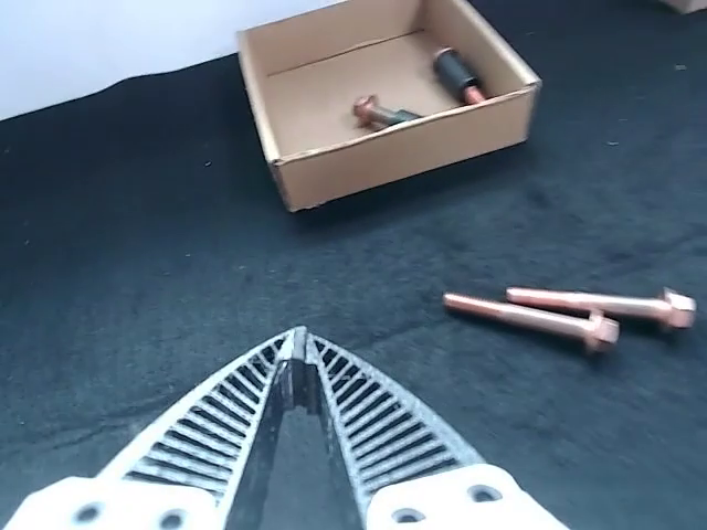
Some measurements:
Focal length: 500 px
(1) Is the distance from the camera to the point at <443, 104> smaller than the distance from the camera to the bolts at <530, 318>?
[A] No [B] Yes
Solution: [A] No
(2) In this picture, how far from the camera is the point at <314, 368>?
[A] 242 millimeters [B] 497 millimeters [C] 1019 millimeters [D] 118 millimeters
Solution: [D] 118 millimeters
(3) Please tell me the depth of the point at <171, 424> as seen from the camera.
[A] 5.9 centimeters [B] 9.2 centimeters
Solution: [B] 9.2 centimeters
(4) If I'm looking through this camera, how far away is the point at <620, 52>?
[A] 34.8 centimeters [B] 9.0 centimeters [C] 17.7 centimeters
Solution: [A] 34.8 centimeters
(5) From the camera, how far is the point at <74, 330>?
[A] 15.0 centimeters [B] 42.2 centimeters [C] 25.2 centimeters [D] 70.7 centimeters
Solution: [C] 25.2 centimeters
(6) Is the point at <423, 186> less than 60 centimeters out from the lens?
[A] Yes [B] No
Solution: [A] Yes
